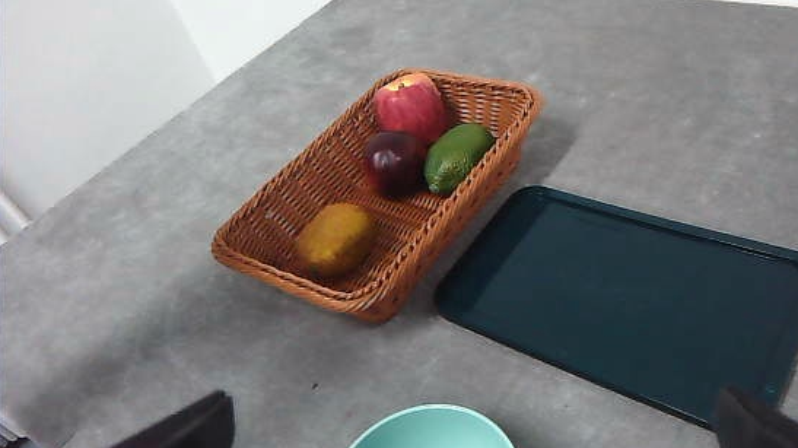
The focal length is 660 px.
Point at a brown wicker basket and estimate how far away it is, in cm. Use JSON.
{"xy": [401, 254], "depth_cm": 50.8}
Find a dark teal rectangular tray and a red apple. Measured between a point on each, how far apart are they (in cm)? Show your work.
Dark teal rectangular tray: at (664, 311), depth: about 49.0 cm
Red apple: at (409, 104), depth: about 63.5 cm
Gap in the image plane: about 27.7 cm
Depth gap = 63.5 - 49.0 = 14.5 cm
Straight-line distance = sqrt(gap in the image plane^2 + depth gap^2) = sqrt(27.7^2 + 14.5^2) = 31.3 cm
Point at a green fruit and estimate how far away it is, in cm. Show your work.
Location: (460, 148)
Edges: (428, 186), (479, 124)
Span in the image = sqrt((479 - 428)^2 + (186 - 124)^2) = 80 px
Actual span: about 7.4 cm
Depth = focal length * actual span / span in the image = 660 * 7.4 / 80 = 61.0 cm
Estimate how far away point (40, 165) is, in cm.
133.7
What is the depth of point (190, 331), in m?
0.589
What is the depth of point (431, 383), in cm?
49.6
